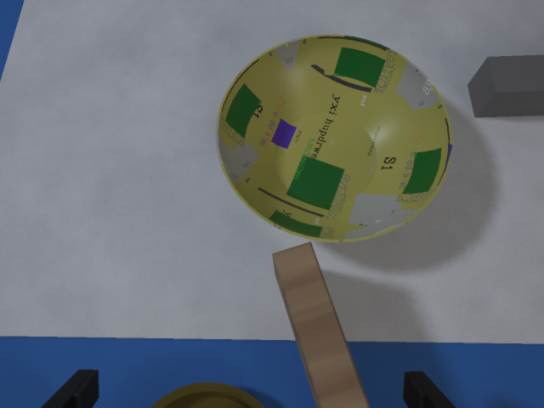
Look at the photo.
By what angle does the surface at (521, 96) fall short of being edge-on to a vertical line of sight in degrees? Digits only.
0
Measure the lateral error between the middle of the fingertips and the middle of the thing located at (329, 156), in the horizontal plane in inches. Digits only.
4
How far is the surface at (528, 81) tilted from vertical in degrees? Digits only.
90
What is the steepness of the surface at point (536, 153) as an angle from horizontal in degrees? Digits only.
0
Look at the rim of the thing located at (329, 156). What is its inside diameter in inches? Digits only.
4
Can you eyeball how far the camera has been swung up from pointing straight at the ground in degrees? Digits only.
19
